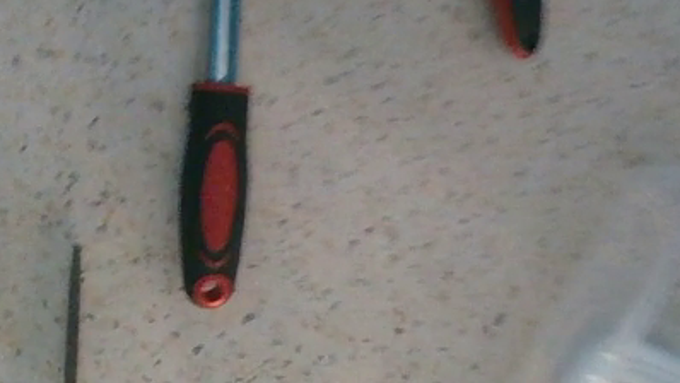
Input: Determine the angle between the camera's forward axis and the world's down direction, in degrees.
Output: 19°
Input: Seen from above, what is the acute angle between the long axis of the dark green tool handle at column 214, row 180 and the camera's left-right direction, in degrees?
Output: 84°
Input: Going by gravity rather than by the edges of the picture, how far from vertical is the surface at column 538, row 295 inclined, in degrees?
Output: 90°
